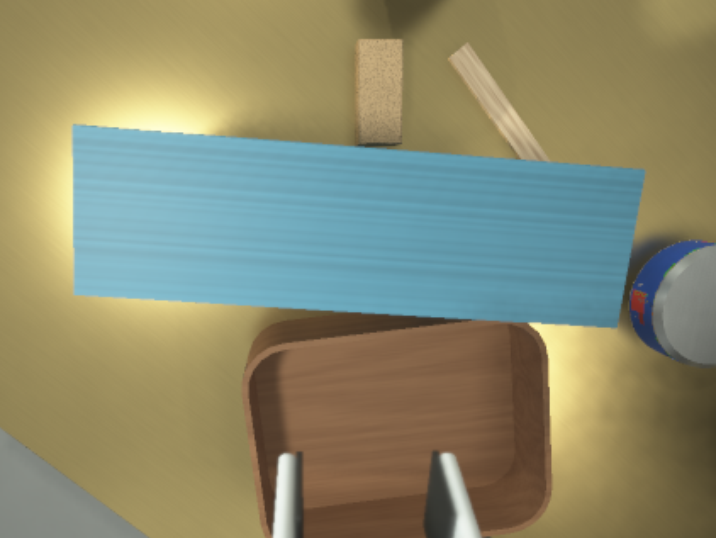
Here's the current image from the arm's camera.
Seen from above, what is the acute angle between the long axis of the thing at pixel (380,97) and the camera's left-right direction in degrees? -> 90
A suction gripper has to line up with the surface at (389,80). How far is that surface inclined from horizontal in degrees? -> 0
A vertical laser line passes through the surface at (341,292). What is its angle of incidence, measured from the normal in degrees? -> 0
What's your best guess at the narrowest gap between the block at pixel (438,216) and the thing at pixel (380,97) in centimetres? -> 1.1
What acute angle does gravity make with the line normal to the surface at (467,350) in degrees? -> 0
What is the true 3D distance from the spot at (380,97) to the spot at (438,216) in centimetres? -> 16.1
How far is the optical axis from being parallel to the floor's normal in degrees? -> 11
